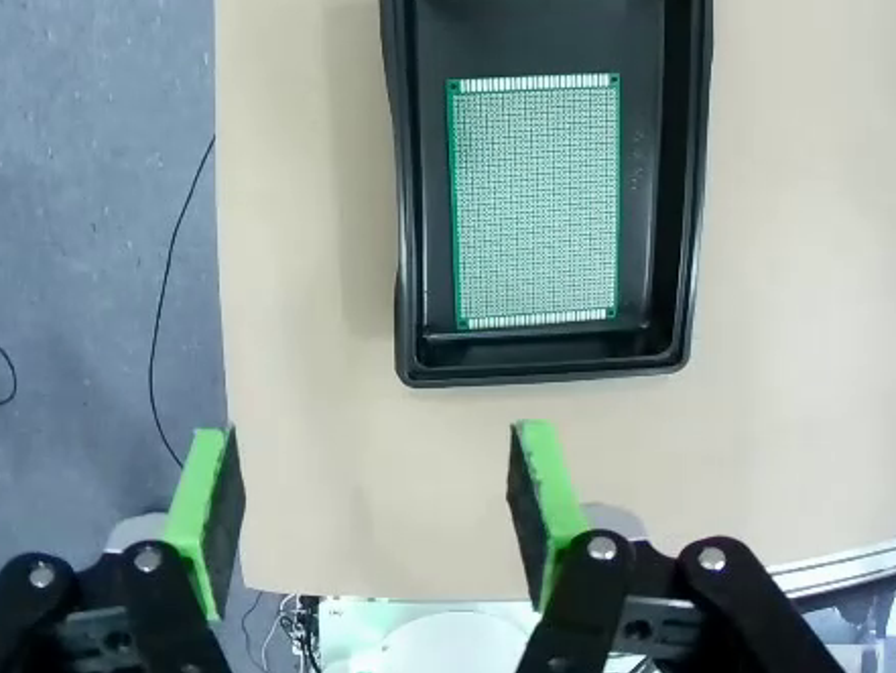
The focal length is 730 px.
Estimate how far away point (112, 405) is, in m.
1.368
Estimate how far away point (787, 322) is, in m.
0.351
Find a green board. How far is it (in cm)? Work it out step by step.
Pixel: (531, 141)
Endpoints: (532, 78), (542, 324)
Size in the image = sqrt((542 - 532)^2 + (324 - 78)^2) = 246 px
True size: about 11.7 cm
Distance from the camera = focal length * true size / size in the image = 730 * 11.7 / 246 = 34.7 cm
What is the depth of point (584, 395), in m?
0.362
